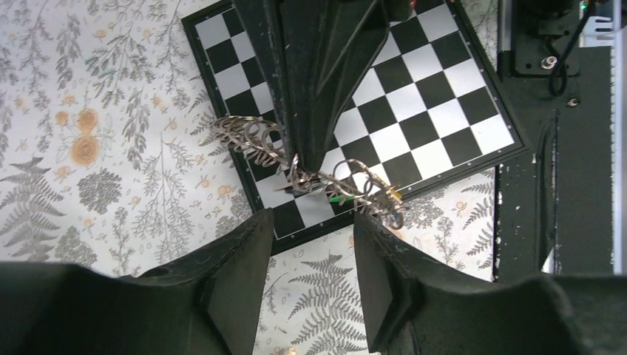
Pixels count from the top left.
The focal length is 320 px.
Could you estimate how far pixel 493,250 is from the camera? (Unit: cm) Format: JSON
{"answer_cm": 36.3}
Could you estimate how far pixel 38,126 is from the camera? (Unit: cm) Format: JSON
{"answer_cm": 43.1}
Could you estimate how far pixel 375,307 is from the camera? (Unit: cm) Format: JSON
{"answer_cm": 9.9}
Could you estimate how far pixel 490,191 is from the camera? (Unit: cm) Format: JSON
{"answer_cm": 36.6}
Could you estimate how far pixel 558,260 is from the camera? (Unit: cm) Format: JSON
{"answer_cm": 35.0}
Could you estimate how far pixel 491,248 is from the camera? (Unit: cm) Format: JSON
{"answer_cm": 36.1}
